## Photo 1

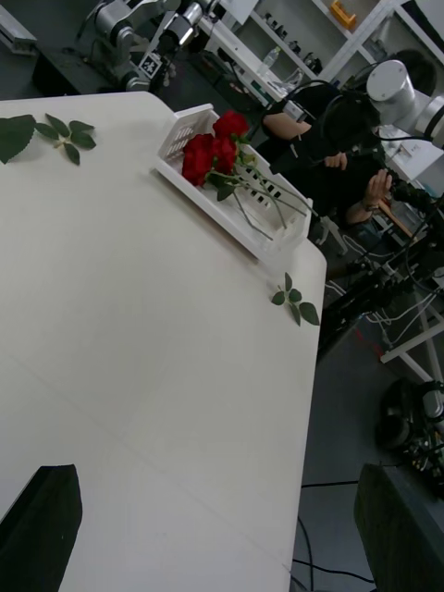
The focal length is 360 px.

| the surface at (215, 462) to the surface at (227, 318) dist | 25 cm |
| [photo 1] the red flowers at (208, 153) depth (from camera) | 82 cm |
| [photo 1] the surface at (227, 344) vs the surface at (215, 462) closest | the surface at (215, 462) |
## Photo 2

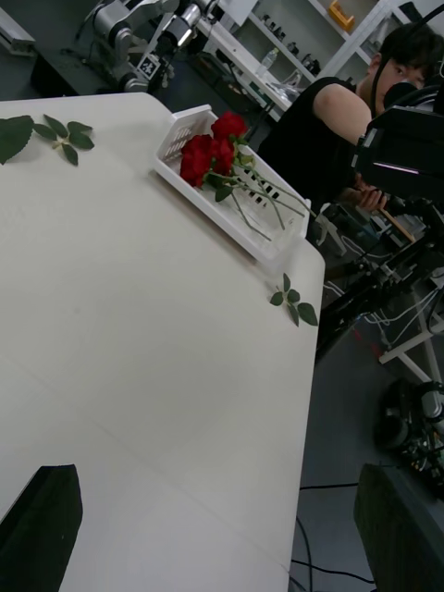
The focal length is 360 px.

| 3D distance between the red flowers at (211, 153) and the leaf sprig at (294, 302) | 39 cm |
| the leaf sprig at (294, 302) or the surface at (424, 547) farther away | the leaf sprig at (294, 302) |
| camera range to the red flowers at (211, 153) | 83 cm |
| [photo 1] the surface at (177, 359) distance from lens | 50 cm |
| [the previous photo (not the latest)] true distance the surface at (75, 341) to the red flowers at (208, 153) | 57 cm |
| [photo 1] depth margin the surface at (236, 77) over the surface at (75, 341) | 429 cm |
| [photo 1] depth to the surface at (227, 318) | 62 cm |
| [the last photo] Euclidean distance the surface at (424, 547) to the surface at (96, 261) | 50 cm |
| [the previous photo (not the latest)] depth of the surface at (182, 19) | 184 cm |
